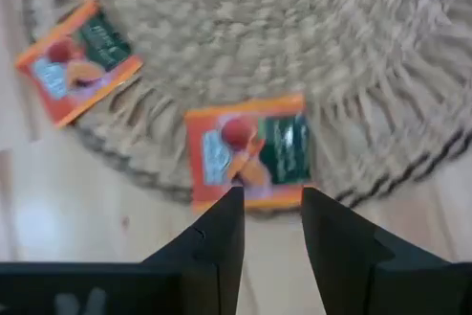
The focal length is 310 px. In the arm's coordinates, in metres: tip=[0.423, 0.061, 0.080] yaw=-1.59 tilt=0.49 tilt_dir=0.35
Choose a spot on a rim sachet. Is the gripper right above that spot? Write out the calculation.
Rim sachet: pixel (247, 157)
Where the gripper would land: (286, 187)
Error right in the picture ≈ -0.022 m
Error up in the picture ≈ 0.019 m
Picture right, in the arm's axes = (cos(yaw), sin(yaw)) = (cos(-1.59), sin(-1.59)) = (-0.019, -1.000)
Picture up, in the arm's axes = (-sin(yaw), cos(yaw)) = (1.000, -0.019)
Move = error right × picture right + error up × picture up = -0.022 × (-0.019, -1.000) + 0.019 × (1.000, -0.019) = (0.019, 0.022) m
Target = tip + move = (0.423, 0.061) + (0.019, 0.022) = (0.442, 0.083) m
Length of the move = √(0.019² + 0.022²) = 0.029 m
Lined up (within 0.02 m)? 0.029 ≥ 0.02, so no
